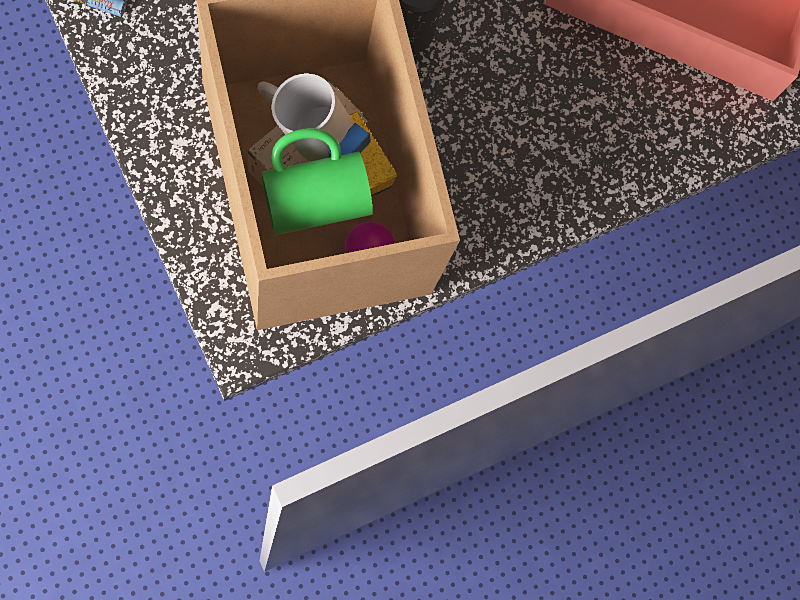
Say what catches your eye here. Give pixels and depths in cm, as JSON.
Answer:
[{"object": "mug", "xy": [307, 111], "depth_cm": 146.6}]

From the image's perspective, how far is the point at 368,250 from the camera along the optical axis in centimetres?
133.4

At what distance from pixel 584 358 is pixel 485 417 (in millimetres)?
105

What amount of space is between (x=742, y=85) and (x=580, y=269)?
2.905 ft

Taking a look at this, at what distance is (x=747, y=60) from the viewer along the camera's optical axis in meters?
1.599

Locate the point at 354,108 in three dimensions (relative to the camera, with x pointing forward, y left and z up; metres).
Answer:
(1.521, 0.050, 0.212)

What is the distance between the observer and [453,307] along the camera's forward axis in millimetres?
2471

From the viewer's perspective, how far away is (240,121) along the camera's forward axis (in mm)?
1580

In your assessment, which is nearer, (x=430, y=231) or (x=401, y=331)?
(x=430, y=231)

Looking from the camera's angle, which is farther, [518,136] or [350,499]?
[518,136]

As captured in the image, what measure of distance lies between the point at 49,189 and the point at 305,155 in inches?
44.43

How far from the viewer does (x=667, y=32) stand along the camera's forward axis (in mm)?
1610

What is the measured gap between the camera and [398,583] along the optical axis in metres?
2.345

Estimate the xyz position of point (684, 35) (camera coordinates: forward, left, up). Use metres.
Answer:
(1.602, -0.331, 0.308)

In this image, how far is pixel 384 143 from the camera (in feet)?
5.225

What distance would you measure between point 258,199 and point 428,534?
0.984m

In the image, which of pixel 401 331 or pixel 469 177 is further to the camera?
pixel 401 331

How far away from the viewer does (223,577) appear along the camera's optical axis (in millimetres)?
2316
